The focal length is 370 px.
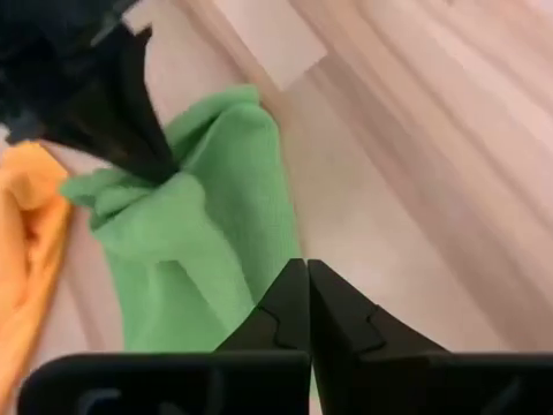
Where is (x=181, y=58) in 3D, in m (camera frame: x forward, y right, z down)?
(0.306, -0.078, -0.123)

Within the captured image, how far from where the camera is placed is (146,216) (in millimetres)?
199

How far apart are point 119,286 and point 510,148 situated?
0.266 m

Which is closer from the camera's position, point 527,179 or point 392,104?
point 527,179

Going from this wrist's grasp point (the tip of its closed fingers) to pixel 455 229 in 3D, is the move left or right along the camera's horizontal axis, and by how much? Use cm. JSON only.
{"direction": "right", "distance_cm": 8.7}

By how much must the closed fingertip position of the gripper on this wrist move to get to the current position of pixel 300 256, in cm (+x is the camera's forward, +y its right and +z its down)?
(11.7, 0.4, 1.1)

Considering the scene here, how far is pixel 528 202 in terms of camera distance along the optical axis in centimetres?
19.0

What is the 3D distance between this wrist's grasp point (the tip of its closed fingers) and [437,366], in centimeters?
7.1

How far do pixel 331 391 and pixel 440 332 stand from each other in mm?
140

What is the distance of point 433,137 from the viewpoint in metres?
0.214

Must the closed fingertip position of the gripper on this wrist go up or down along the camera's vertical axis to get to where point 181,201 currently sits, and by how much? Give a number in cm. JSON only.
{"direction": "up", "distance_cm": 2.2}

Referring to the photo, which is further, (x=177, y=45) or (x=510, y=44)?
(x=177, y=45)

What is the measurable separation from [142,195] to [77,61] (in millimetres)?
76

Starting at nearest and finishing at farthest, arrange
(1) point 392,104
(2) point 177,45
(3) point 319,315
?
1. (3) point 319,315
2. (1) point 392,104
3. (2) point 177,45

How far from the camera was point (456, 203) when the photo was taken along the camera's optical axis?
20.3 centimetres

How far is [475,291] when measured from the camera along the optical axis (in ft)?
0.628

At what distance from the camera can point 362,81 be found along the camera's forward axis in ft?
0.783

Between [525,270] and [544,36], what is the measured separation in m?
0.127

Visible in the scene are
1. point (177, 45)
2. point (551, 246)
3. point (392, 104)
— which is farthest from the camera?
point (177, 45)

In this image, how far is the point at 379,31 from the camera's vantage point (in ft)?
0.789

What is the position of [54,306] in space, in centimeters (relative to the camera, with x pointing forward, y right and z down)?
(30.9, -18.6, 8.3)

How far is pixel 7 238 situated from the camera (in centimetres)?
29.4

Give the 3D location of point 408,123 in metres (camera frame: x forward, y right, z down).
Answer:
(0.222, 0.078, -0.050)

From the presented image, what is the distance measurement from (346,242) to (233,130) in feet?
0.338

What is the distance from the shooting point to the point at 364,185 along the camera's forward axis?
0.738ft

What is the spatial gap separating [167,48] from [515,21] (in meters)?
0.252

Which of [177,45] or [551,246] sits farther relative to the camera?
[177,45]
